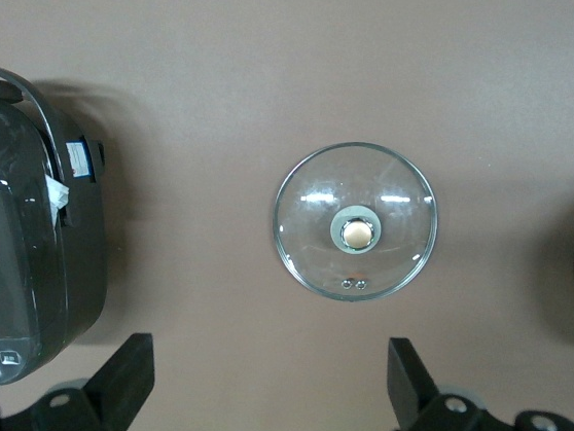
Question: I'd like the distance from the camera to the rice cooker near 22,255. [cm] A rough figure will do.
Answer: 44 cm

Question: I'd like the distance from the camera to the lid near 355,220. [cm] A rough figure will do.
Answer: 54 cm

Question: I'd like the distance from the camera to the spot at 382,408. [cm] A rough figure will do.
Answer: 64 cm

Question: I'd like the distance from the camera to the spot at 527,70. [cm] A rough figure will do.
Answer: 53 cm

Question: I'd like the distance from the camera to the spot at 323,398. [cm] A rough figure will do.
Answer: 65 cm

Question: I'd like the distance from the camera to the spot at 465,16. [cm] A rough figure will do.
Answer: 53 cm

